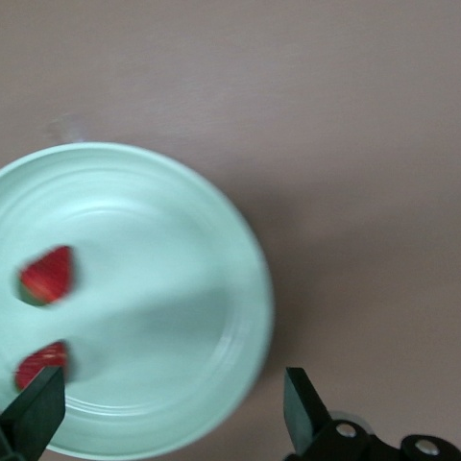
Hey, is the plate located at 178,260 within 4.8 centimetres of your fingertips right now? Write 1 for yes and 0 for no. 0
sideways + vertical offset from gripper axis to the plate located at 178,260 0.3 centimetres left and 4.0 centimetres up
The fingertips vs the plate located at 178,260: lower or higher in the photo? lower
